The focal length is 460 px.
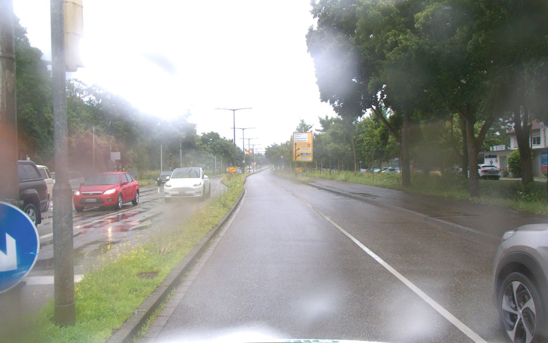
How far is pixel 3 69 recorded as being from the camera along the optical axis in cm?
4780

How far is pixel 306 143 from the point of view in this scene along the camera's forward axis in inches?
2746

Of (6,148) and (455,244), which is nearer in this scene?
(455,244)

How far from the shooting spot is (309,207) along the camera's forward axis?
18.5 meters

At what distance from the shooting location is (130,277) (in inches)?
225

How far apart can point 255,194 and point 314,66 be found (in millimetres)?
9049

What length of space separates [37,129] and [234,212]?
43978 millimetres

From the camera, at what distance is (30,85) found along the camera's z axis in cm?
5084

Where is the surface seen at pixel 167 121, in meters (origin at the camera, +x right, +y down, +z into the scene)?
(-15.93, -6.45, 65.86)

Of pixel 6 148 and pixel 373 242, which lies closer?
pixel 373 242

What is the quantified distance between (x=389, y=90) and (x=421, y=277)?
57.6 ft

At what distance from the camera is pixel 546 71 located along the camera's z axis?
14.8 meters

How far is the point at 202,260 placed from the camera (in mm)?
7591

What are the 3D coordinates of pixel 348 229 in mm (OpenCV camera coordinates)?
(1769, 1483, 11709)

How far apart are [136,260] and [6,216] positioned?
12.5ft

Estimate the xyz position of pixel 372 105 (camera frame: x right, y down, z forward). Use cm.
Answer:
(652, -416, 3187)

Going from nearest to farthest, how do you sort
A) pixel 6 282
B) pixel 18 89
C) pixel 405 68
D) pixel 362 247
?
pixel 6 282
pixel 362 247
pixel 405 68
pixel 18 89

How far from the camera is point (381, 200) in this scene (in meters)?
20.7

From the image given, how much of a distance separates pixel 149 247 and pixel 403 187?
23.8 meters

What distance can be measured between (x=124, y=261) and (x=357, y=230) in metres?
7.12

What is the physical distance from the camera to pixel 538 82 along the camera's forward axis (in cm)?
1479

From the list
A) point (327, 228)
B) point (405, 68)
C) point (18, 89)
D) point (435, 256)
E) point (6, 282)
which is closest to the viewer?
point (6, 282)

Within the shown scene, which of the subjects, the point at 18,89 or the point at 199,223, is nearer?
the point at 199,223
